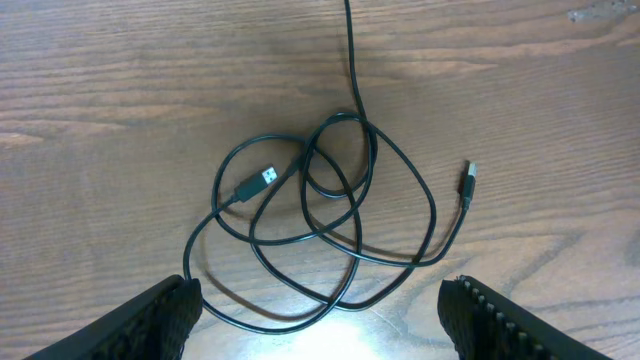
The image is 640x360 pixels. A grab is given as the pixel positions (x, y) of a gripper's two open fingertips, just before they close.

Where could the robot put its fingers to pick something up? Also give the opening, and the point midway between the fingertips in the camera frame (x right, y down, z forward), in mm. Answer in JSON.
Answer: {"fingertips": [[334, 206], [355, 229]], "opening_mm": 27, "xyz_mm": [19, 33, 286]}

